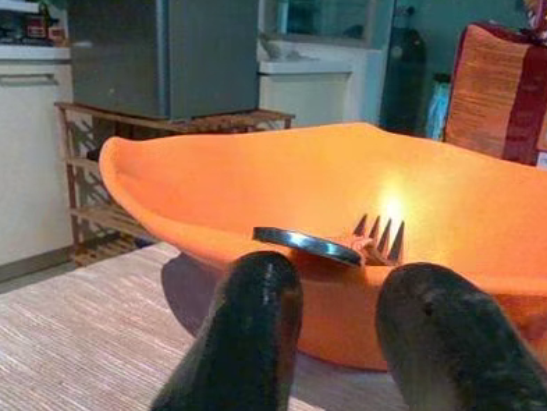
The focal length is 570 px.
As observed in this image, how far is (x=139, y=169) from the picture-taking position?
0.213m

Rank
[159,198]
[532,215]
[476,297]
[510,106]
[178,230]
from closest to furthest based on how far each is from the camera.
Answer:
[476,297], [178,230], [159,198], [532,215], [510,106]

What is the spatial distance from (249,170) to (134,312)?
0.087 m

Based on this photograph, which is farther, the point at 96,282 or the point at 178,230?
the point at 96,282

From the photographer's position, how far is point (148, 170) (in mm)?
218

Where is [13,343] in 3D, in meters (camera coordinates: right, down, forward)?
(-0.089, 0.047, 0.195)

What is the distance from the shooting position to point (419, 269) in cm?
9.5

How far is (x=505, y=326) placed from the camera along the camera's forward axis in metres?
0.074

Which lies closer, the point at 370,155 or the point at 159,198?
the point at 159,198

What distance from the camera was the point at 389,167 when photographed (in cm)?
29.0

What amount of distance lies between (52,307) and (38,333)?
2.0 cm

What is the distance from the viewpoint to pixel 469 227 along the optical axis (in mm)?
252

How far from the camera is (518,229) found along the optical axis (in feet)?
0.773

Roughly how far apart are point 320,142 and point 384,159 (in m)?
0.034

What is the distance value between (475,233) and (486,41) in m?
0.302

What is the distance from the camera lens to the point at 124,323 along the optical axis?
21.1 centimetres

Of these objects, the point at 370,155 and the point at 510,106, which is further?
the point at 510,106

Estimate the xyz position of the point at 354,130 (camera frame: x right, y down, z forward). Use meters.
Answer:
(0.043, -0.040, 0.305)

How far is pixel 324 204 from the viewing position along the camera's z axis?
27.6cm

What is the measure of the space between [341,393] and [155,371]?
0.061 metres

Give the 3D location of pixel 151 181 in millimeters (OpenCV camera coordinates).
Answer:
(-45, -9, 212)

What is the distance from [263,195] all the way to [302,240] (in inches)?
5.00

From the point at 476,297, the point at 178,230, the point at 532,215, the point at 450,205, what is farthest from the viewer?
the point at 450,205
